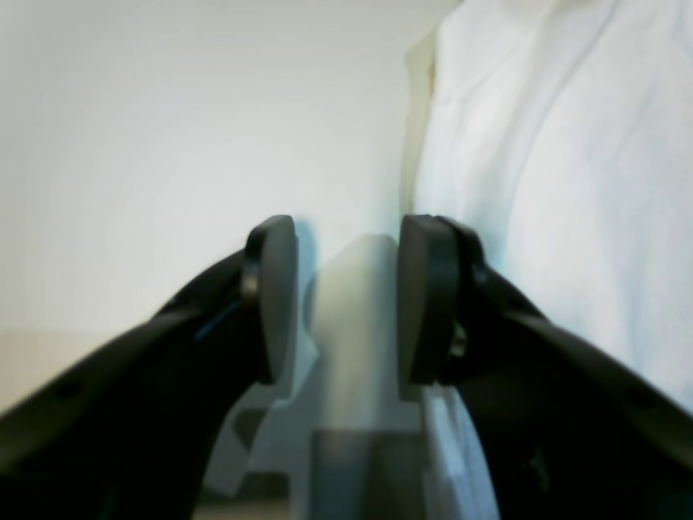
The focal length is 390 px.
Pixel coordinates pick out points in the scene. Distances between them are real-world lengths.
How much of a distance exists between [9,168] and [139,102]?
0.168 feet

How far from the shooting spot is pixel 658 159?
5.93 inches

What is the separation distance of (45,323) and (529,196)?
0.177 meters

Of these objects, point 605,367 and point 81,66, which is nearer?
point 605,367

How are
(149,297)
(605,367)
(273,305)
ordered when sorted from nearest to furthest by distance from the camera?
(605,367) < (273,305) < (149,297)

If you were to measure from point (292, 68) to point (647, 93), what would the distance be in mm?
144

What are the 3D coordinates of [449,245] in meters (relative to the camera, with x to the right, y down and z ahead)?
(0.023, -0.003, 0.087)

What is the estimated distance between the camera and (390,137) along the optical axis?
0.151 m

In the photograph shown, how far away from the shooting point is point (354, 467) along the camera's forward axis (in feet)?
0.432

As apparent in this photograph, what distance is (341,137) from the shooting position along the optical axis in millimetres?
150

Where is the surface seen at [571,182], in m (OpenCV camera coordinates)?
(0.086, -0.030, 0.147)

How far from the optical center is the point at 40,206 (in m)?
0.143

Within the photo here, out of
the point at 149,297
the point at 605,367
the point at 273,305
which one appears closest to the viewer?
the point at 605,367

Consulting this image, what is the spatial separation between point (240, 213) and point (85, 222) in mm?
54

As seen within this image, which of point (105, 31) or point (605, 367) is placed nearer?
point (605, 367)

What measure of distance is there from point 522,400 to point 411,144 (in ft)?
0.346

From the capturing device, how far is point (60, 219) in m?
0.142

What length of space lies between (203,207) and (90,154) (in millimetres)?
46

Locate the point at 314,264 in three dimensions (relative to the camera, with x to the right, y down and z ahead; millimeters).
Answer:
(-11, 2, 142)

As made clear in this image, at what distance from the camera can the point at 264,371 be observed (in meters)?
0.098

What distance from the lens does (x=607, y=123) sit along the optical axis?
151 mm

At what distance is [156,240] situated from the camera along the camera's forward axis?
0.141 m

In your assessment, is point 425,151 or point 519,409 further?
point 425,151
